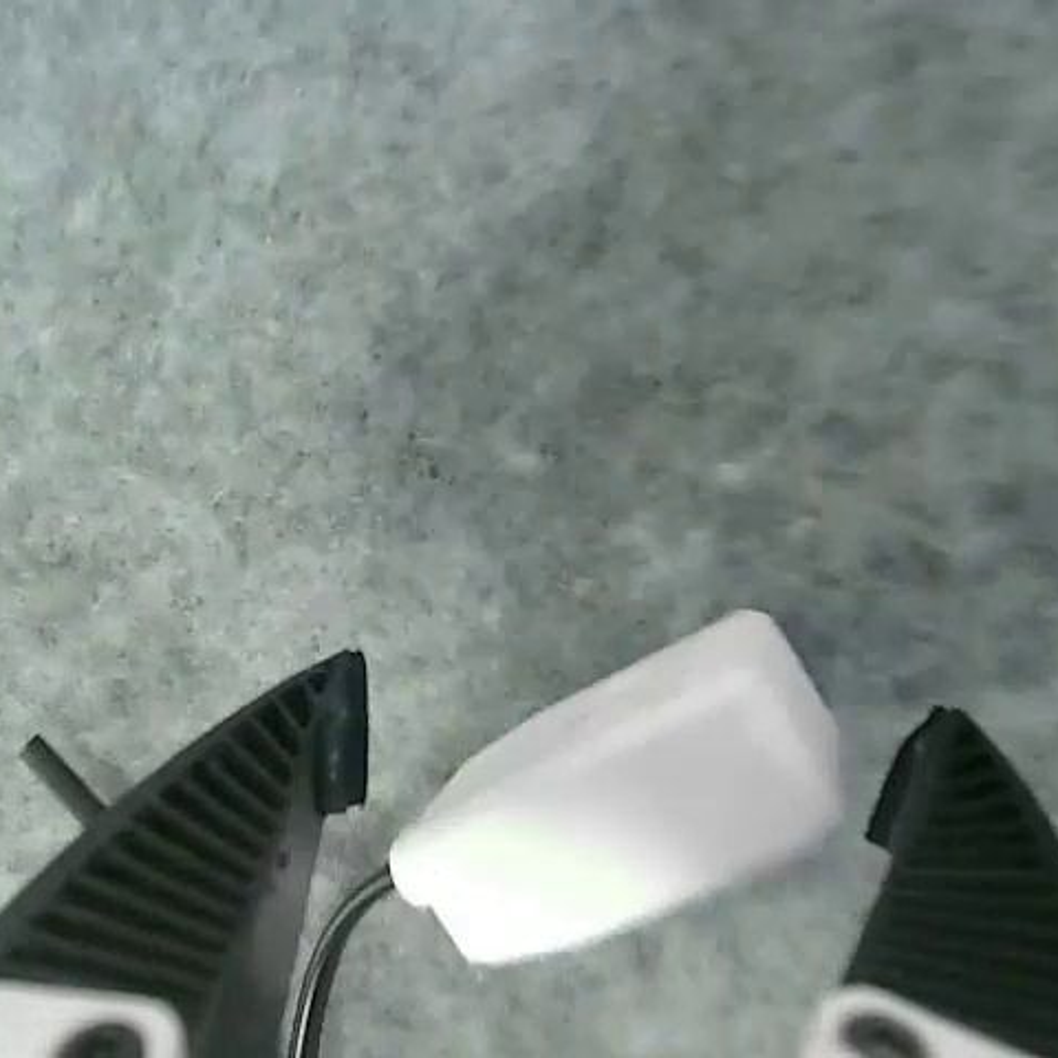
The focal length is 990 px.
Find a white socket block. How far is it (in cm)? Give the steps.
Location: (633, 801)
Edge pixels: (489, 746), (590, 945)
Size in pixels = sqrt((590 - 489)^2 + (945 - 746)^2) = 223 px
Actual size ≈ 2.6 cm
Depth = focal length * actual size / size in pixels = 990 * 2.6 / 223 = 11.5 cm
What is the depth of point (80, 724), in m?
0.17
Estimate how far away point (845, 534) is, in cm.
12.6
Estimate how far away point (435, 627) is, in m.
0.15
